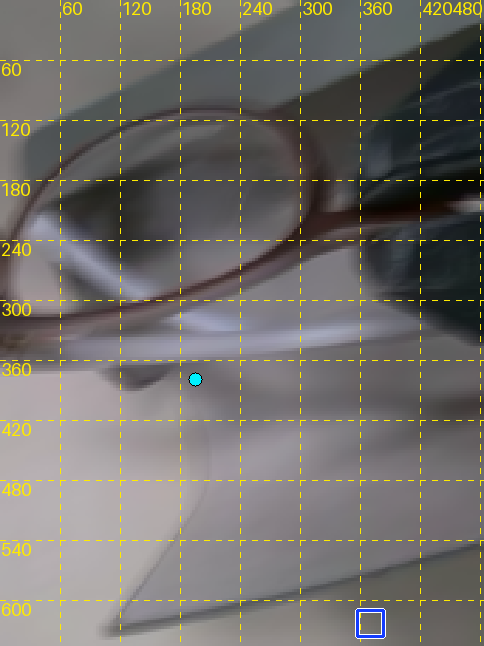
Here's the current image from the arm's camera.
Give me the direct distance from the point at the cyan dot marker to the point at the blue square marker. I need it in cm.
About 6.9 centimetres.

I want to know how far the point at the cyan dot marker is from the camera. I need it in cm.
About 17.7 centimetres.

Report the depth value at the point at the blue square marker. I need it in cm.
About 16.9 centimetres.

